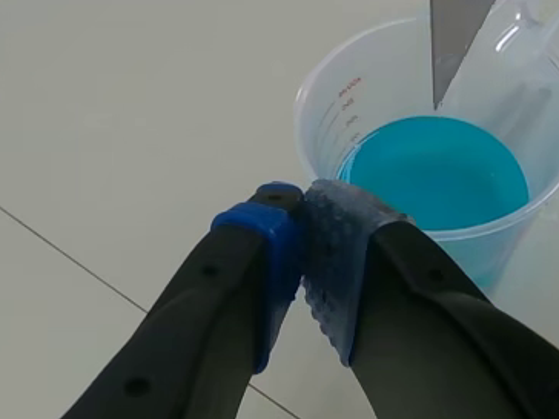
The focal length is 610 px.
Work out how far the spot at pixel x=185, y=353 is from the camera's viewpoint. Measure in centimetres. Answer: 7 centimetres.
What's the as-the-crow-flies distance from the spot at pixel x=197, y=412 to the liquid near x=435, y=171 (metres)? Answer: roughly 0.23 metres
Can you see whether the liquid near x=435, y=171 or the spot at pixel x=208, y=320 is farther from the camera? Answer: The liquid near x=435, y=171 is more distant.
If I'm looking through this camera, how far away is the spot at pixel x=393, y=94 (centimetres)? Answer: Somewhere near 26 centimetres.
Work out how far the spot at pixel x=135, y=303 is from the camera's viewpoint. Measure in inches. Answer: Roughly 11 inches.
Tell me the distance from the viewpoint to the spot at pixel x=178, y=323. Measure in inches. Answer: Maybe 3 inches.
